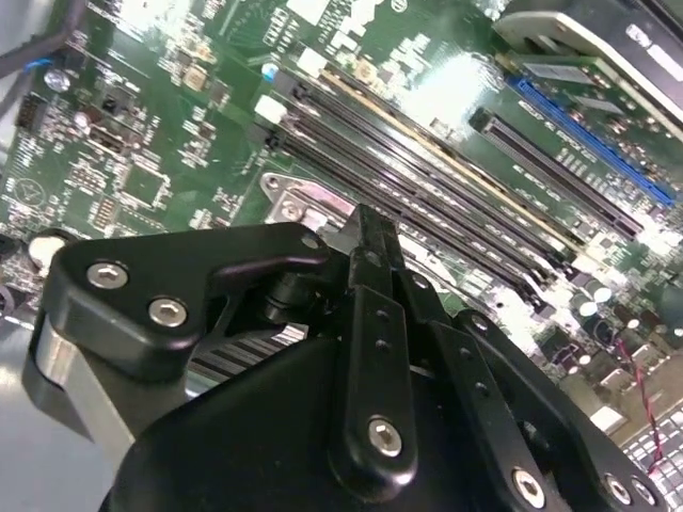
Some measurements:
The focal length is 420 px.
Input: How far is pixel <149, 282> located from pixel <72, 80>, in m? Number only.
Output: 0.130
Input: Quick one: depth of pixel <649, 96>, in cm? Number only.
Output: 10.2
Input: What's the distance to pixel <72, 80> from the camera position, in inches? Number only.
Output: 6.3
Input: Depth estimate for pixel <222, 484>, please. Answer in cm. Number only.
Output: 5.3
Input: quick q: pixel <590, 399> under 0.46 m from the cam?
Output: yes
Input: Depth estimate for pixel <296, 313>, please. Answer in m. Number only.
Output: 0.109
